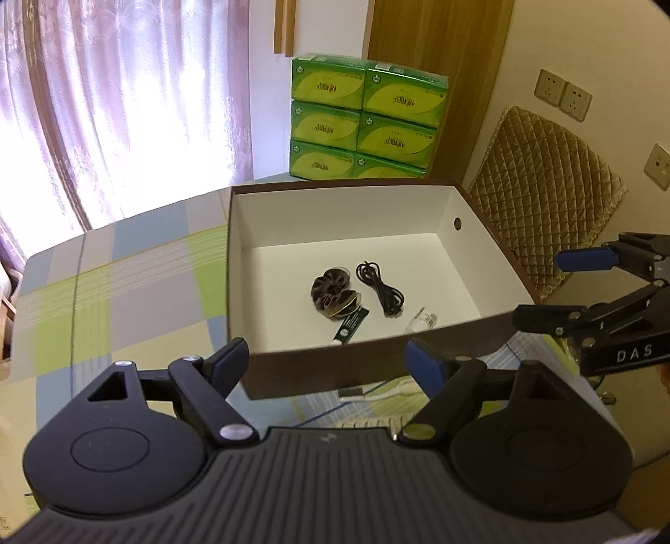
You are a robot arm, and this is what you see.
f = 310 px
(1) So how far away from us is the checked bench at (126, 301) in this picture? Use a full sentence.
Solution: The distance from the camera to the checked bench at (126, 301) is 391mm.
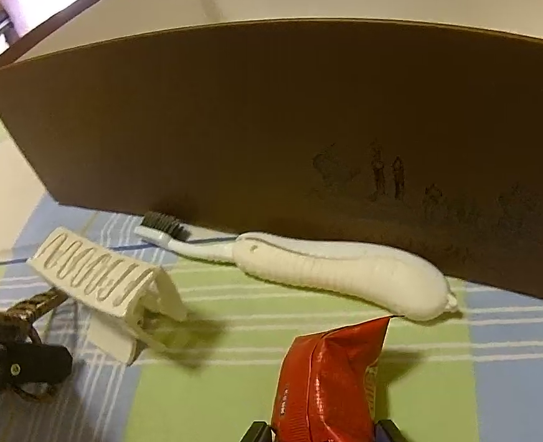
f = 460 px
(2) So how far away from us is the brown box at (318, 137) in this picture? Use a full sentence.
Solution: The distance from the camera to the brown box at (318, 137) is 175mm.
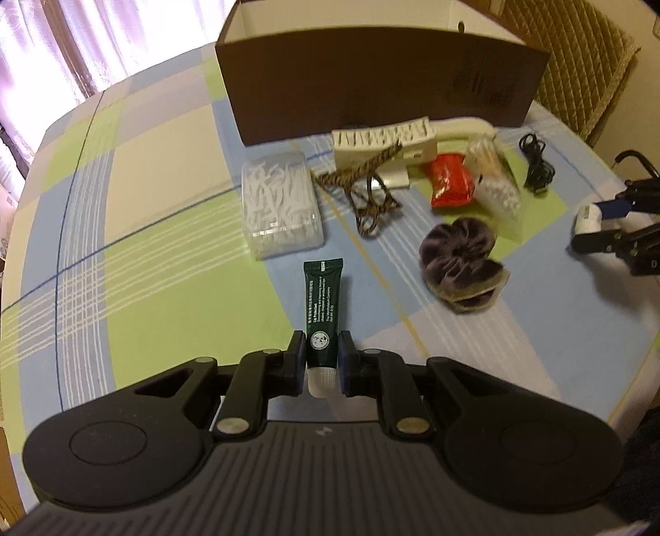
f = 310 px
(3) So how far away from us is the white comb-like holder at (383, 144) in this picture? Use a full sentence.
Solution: The distance from the camera to the white comb-like holder at (383, 144) is 230mm.
